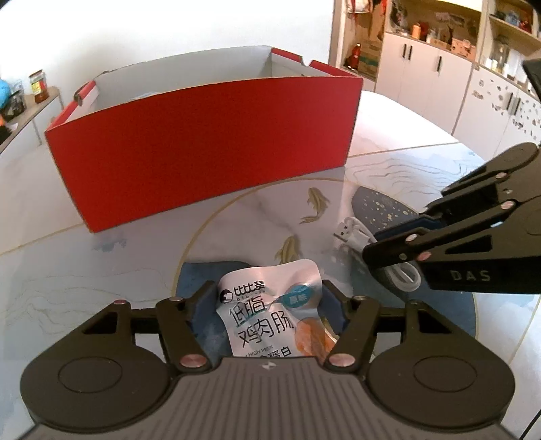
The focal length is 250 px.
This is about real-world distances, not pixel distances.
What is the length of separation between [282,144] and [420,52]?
2268 mm

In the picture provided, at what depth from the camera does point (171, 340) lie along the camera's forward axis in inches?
2.67

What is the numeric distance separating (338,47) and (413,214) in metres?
2.94

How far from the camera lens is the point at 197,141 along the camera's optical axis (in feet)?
0.60

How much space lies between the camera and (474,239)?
81 mm

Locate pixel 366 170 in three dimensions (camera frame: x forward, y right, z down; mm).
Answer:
(278, 118, -65)

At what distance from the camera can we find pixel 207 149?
0.19 metres

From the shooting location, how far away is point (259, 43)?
913 mm

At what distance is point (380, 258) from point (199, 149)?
6.09 inches

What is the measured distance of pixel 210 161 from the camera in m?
0.20

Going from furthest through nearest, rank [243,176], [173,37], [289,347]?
[173,37]
[243,176]
[289,347]

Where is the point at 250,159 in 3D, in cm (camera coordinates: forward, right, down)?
(21.6, -1.4, -5.7)

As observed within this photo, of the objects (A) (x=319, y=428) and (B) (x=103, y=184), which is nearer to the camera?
(A) (x=319, y=428)

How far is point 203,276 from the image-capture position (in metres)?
0.17

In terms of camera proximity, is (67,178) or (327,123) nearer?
(67,178)

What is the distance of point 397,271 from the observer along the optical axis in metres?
0.16

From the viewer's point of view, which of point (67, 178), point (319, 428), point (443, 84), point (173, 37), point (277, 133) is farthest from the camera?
point (443, 84)

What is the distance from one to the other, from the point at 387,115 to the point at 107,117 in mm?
480

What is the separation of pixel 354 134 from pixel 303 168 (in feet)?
0.50

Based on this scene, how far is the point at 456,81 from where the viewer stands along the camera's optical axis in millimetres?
1282

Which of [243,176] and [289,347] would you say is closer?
[289,347]

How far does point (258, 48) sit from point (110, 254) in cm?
34.4

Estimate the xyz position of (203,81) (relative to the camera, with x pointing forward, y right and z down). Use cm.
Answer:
(32.4, -9.3, -21.5)
